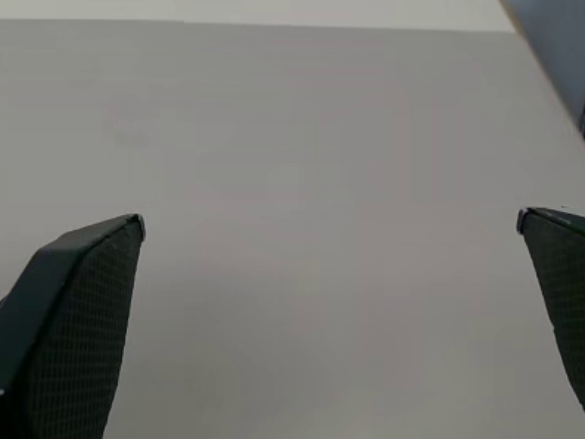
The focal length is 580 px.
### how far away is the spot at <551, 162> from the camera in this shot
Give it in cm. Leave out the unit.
34.9

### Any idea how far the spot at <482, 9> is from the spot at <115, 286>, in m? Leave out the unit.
0.500

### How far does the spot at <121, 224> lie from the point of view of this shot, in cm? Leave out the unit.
9.7

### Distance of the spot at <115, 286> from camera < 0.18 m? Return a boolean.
true

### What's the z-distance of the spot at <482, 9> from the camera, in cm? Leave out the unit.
50.7

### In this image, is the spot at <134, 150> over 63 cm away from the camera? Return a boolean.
false

